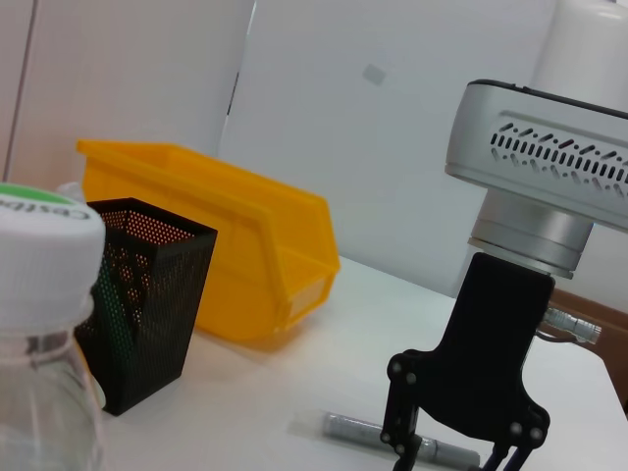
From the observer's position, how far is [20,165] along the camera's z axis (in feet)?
1.796

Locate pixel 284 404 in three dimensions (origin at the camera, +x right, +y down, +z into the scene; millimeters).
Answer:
(-16, 117, 419)

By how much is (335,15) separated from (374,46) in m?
0.070

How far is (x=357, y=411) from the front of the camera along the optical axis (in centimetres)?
43.9

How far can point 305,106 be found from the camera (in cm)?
86.3

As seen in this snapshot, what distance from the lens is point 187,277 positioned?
1.226ft

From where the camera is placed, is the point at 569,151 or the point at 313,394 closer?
the point at 569,151

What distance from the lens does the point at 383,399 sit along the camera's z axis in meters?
0.469

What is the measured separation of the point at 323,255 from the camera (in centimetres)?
57.1

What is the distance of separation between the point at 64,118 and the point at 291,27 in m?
0.388

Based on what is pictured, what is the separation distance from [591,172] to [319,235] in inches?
13.12

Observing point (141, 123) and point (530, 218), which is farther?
point (141, 123)

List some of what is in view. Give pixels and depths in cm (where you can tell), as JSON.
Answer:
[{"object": "grey art knife", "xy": [355, 430], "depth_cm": 39.5}, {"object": "yellow trash can", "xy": [227, 231], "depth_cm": 46.3}, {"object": "black mesh pen holder", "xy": [148, 295]}]

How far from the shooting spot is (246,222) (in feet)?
1.490

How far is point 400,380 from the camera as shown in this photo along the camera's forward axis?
30.9 cm

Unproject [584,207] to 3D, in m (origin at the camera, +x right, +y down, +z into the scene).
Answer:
(0.118, -0.013, 0.257)

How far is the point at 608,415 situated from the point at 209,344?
0.384 m

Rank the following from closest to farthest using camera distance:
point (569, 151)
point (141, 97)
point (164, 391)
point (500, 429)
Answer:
1. point (569, 151)
2. point (500, 429)
3. point (164, 391)
4. point (141, 97)
